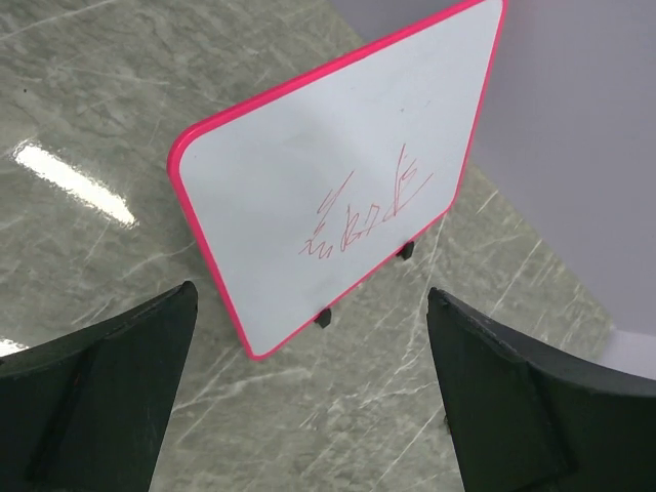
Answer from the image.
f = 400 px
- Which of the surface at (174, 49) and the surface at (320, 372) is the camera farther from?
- the surface at (320, 372)
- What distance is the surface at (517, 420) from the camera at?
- 79 millimeters
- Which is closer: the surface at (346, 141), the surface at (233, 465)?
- the surface at (346, 141)
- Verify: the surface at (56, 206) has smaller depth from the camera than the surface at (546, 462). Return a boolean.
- false
